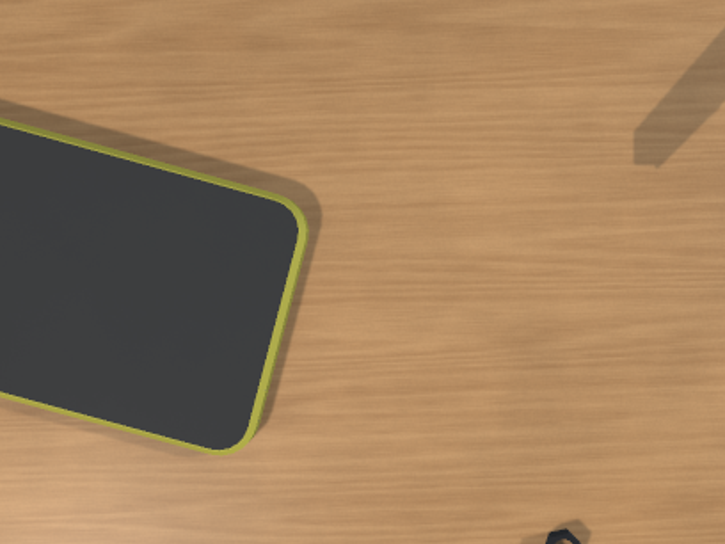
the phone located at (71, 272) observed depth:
25.5 cm.
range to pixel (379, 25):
25.5 cm.
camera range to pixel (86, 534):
26.4 cm.
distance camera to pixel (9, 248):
25.7 cm.
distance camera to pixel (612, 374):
25.0 cm.
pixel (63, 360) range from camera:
25.6 cm.
